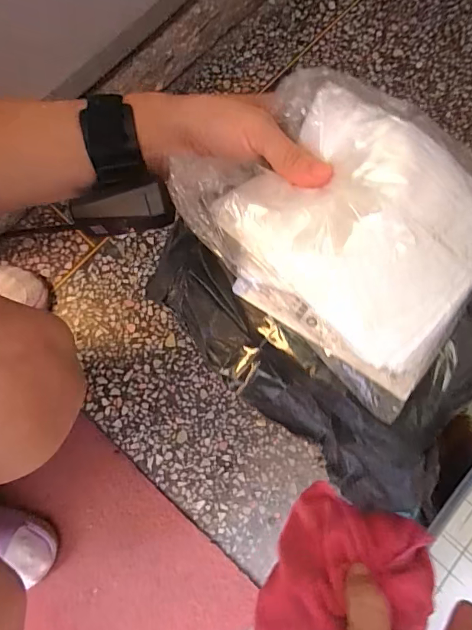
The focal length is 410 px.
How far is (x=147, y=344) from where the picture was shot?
62.2 centimetres

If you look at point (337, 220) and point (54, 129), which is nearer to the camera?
point (337, 220)

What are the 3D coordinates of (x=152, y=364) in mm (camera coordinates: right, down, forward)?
(-122, 71, 620)

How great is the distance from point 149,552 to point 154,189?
0.513 m

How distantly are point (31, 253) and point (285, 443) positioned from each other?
0.475 meters

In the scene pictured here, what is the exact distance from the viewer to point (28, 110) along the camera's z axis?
287 millimetres

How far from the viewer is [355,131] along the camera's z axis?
263 mm

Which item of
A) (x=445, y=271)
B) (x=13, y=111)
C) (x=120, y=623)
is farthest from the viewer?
(x=120, y=623)

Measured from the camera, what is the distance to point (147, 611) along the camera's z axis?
57.5 cm

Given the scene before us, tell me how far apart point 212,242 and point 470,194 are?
0.547ft

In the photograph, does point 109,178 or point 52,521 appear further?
point 52,521

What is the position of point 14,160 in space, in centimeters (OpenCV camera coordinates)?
(-15.1, -10.6, 28.9)

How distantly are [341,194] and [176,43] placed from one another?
0.515 metres

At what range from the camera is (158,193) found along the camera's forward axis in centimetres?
29.3

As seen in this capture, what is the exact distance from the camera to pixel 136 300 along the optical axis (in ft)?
2.075

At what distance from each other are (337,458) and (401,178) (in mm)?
179

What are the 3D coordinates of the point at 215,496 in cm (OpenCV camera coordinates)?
(-2.7, 25.7, 59.8)

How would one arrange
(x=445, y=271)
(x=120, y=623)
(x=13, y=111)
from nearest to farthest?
(x=445, y=271) → (x=13, y=111) → (x=120, y=623)

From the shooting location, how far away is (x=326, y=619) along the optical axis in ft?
0.800

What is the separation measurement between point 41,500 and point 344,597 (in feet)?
1.630

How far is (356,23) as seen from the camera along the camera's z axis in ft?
2.264

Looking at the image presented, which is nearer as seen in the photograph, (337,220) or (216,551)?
(337,220)

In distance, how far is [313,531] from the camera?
0.967 ft
